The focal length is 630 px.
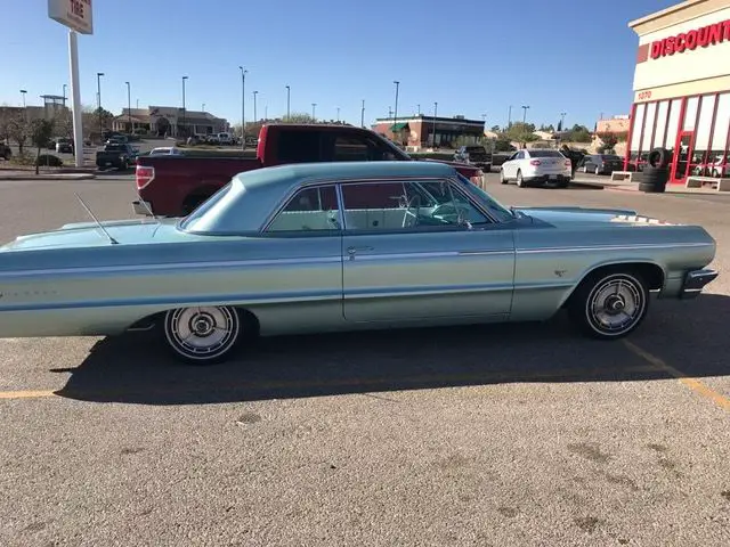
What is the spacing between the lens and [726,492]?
300 centimetres

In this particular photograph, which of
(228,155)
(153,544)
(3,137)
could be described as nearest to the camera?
(153,544)

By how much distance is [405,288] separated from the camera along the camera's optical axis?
4586 millimetres

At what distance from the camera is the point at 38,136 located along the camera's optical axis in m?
33.1

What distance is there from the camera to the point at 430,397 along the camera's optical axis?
13.4 feet

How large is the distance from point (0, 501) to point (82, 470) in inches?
15.2

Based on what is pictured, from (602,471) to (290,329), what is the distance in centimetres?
233

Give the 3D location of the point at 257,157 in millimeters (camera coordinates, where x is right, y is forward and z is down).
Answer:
(-1654, 9648, -1777)

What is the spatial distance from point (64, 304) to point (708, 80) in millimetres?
27530

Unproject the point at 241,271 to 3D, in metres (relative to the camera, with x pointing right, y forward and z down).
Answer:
(-0.86, 4.35, -0.01)

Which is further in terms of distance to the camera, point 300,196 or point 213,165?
point 213,165

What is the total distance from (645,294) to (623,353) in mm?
571

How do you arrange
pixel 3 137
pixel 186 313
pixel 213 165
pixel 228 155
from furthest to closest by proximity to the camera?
pixel 3 137 → pixel 228 155 → pixel 213 165 → pixel 186 313

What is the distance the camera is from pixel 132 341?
17.1 feet

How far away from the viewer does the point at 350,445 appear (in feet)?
11.4

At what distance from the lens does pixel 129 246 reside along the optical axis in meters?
4.33

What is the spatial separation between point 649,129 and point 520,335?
28.3m

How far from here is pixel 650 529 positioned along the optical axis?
107 inches

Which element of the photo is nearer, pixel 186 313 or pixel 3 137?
pixel 186 313

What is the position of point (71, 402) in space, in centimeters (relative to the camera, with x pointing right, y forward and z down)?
(-188, 402, 83)

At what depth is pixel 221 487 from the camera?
10.0 feet

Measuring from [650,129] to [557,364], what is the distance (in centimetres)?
2873
